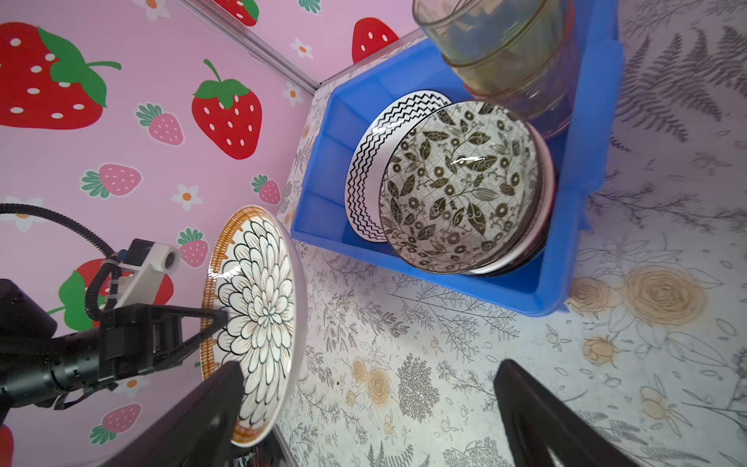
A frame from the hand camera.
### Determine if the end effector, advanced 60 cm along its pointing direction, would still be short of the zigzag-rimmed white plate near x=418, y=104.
No

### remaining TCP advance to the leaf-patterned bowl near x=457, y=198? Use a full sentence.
The axial distance from the jaws to the leaf-patterned bowl near x=457, y=198 is 15.4 cm.

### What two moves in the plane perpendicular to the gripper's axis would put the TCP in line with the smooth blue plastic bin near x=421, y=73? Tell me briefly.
The gripper should go 7.1 cm right and 10.1 cm up.

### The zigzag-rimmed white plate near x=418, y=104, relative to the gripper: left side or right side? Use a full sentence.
The side of the gripper that the zigzag-rimmed white plate near x=418, y=104 is on is the right.

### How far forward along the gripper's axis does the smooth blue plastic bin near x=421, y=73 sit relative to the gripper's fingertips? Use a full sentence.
The fingertips would draw even with the smooth blue plastic bin near x=421, y=73 after a forward move of 31.5 cm.

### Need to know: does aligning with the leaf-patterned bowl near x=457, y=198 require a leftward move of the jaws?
No

